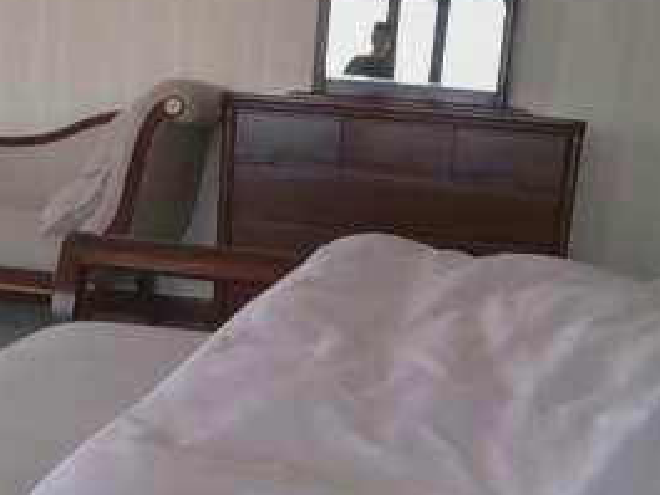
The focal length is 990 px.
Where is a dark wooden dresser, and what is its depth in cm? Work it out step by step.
Location: (317, 167)
Edges: (223, 173), (576, 176)
Size in pixels = sqrt((576 - 223)^2 + (176 - 173)^2) = 353 px
Physical size: about 113.2 cm
Distance = focal length * physical size / size in pixels = 990 * 113.2 / 353 = 317.5 cm
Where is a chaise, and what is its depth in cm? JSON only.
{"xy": [1, 200], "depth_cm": 366.1}
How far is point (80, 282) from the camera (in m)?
1.811
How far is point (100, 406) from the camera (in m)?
1.287
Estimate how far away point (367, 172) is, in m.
3.161
